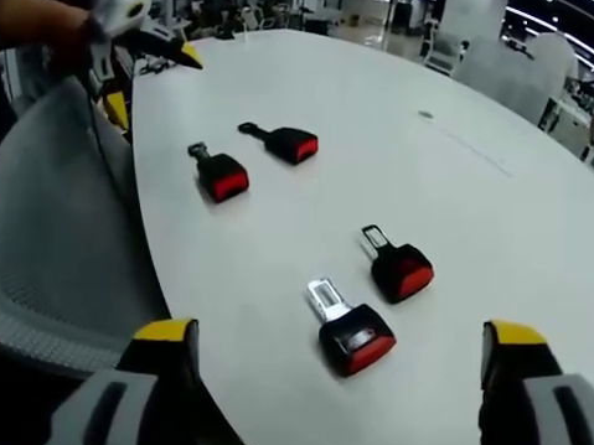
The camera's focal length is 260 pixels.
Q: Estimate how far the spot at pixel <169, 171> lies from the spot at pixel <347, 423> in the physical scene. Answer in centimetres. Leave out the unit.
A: 37.9
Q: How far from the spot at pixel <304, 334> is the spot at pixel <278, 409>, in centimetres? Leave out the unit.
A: 7.1
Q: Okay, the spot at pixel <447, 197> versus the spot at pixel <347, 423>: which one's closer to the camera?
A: spot at pixel <347, 423>
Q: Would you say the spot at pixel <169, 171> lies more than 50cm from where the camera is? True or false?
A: False.
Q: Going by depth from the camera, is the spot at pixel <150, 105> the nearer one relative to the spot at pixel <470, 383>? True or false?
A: False.
